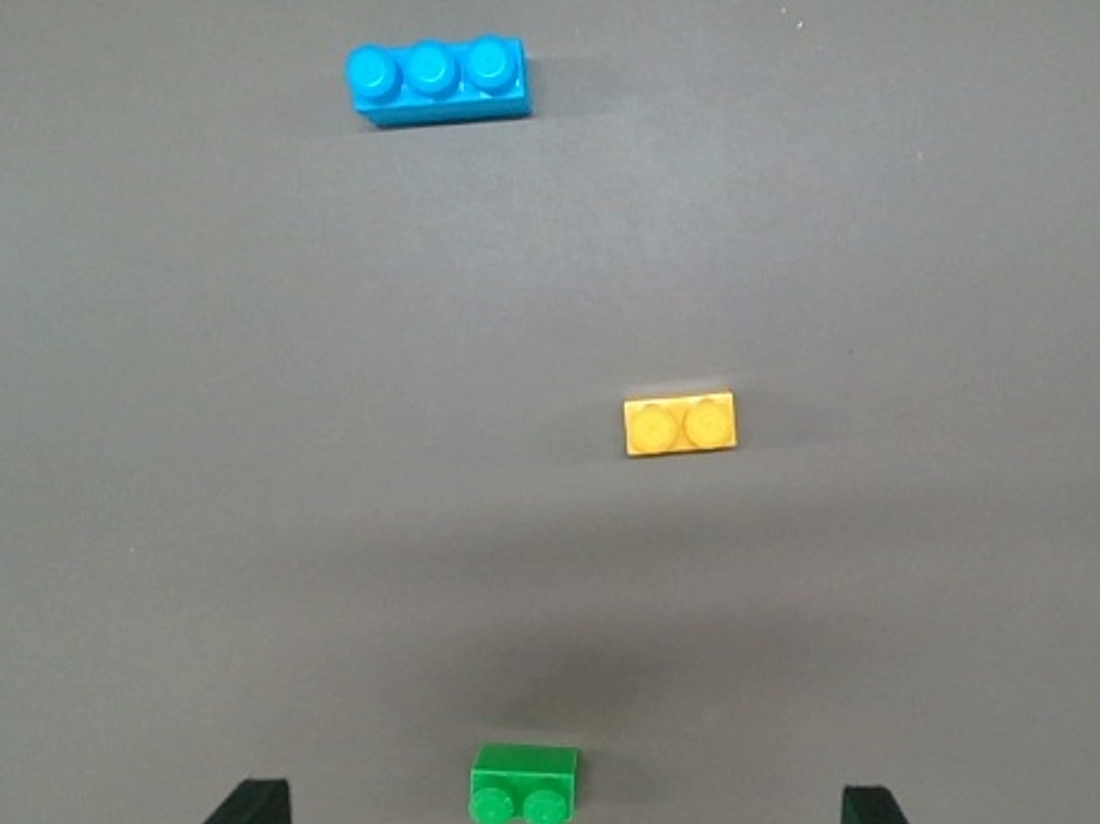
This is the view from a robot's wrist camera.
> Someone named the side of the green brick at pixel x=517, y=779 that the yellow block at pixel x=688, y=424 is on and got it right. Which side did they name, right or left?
right
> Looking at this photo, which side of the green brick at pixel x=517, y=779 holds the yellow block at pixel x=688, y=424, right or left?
right
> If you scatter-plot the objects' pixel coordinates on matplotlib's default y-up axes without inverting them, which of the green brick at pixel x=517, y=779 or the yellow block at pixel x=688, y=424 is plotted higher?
the green brick
